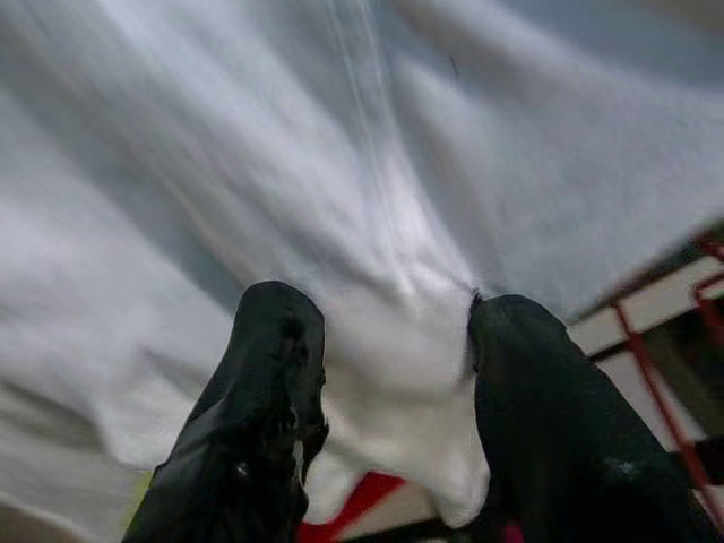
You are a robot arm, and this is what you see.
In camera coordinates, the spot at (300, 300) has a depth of 9.2 cm.
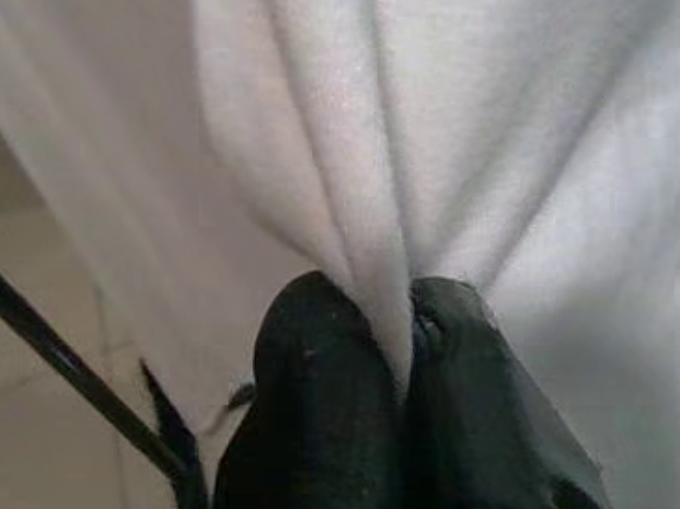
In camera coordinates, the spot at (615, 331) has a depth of 12.1 cm.
